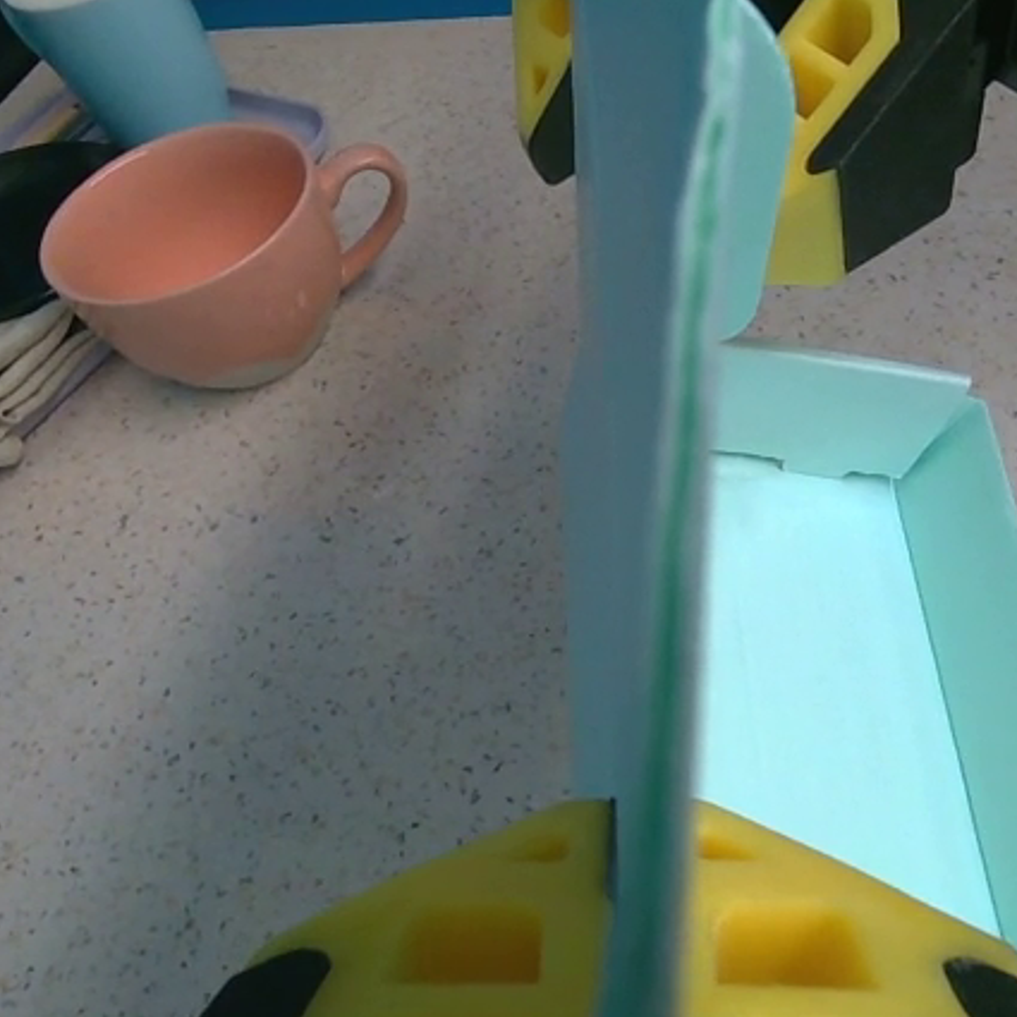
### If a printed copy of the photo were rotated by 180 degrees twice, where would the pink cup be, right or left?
left

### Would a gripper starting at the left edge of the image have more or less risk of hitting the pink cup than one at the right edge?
more

